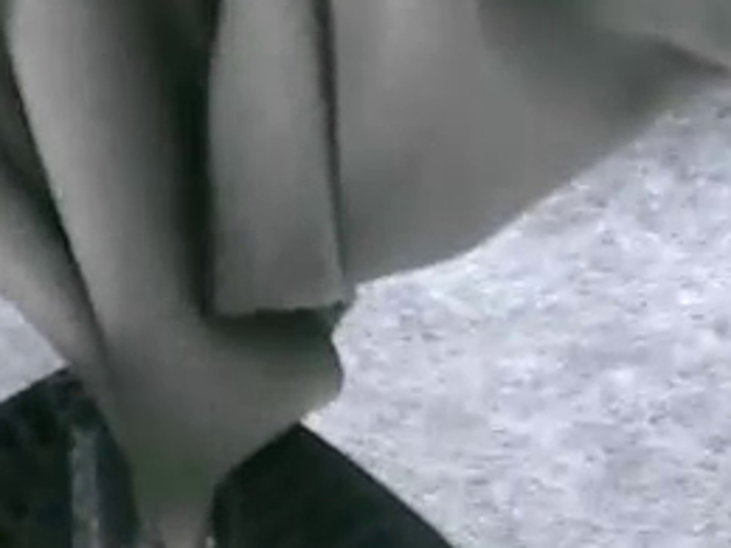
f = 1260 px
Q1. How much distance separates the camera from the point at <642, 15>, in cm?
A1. 13.1 cm

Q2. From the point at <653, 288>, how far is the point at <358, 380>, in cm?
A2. 4.7 cm

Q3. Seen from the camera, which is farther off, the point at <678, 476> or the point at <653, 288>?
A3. the point at <678, 476>

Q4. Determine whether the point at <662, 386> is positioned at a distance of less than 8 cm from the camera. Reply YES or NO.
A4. NO

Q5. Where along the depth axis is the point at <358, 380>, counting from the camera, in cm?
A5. 19.4 cm

